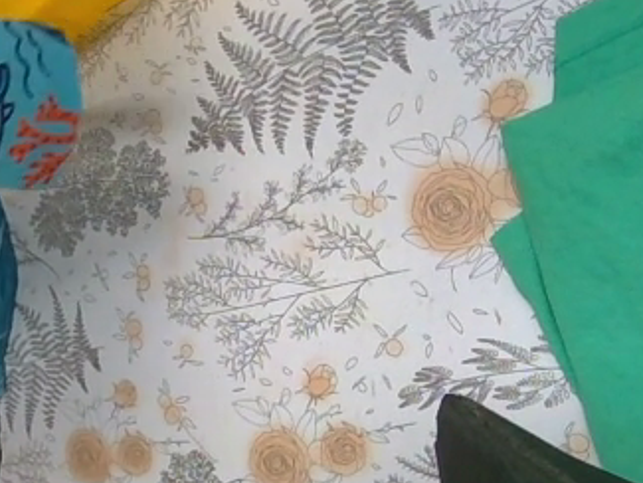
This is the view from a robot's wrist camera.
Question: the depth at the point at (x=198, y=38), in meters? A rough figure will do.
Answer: Around 0.47 m

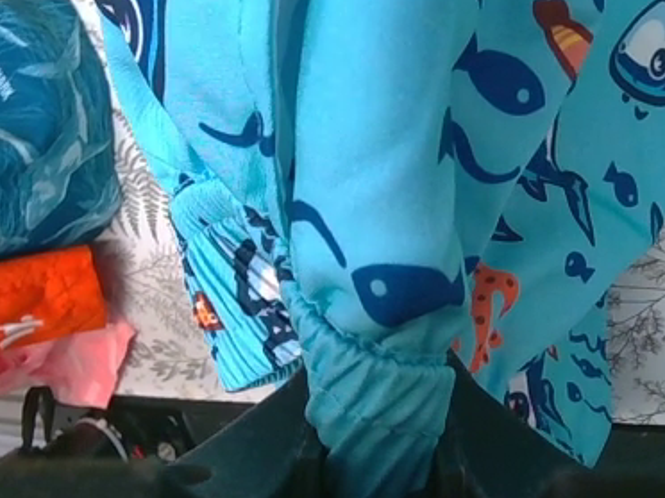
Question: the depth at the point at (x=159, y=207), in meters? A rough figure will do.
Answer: Around 0.49 m

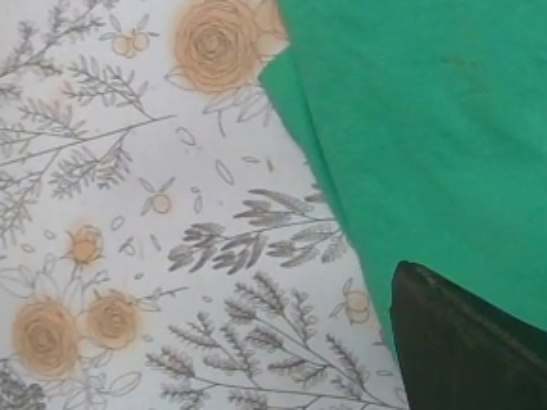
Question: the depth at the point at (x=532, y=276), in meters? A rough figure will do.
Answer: Around 0.28 m

